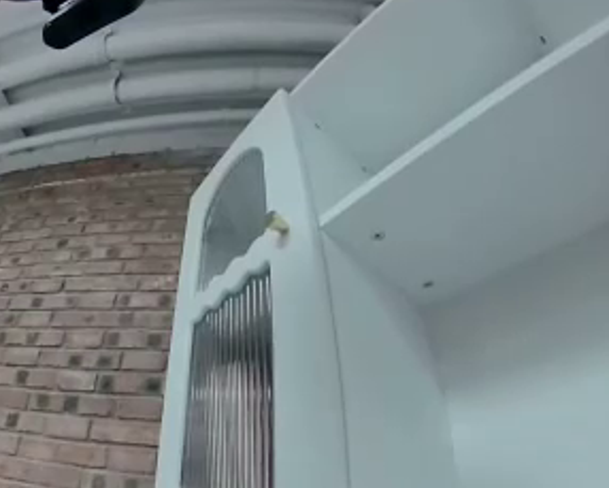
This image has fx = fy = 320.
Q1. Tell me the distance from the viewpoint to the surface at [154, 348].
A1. 68.9 centimetres.

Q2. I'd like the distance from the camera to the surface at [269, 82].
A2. 112.0 centimetres.

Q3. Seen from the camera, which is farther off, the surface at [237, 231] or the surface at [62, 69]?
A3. The surface at [62, 69].

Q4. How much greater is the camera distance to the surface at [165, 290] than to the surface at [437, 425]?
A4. 46.6 centimetres.

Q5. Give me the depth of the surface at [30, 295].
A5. 72.6 centimetres.

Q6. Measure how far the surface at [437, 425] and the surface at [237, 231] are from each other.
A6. 36.6 centimetres.

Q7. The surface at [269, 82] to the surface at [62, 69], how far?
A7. 71.8 centimetres.

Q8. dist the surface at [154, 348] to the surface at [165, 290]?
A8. 17.6 centimetres.

